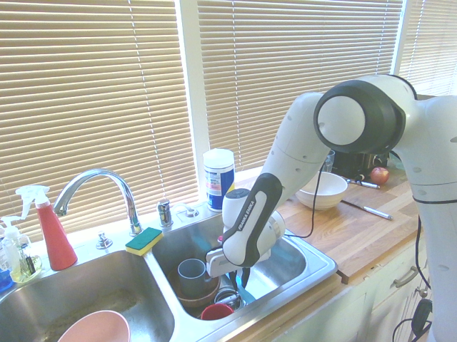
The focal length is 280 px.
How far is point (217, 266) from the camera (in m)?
0.803
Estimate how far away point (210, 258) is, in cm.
79.3
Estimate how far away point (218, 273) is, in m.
0.816
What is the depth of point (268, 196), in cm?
56.4
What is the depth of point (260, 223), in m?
0.590
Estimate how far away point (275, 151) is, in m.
0.571
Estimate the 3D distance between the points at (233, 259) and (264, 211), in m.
0.154
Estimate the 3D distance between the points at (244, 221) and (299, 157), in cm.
18.4
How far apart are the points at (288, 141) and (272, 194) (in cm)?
10.8
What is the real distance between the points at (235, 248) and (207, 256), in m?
0.186
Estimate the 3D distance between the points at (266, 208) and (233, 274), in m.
0.370
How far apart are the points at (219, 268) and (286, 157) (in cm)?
42.6
